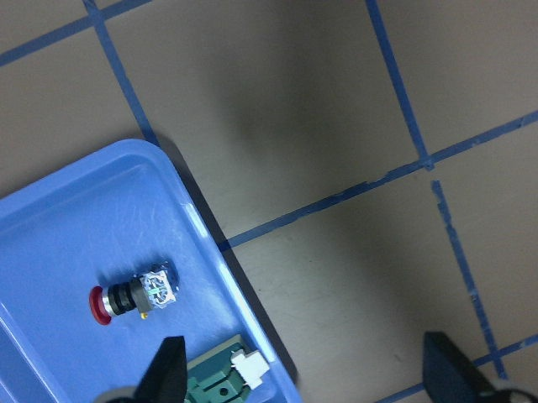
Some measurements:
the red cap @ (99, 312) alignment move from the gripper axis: left by 17.5 cm, down by 6.9 cm
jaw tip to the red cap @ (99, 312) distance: 27.3 cm
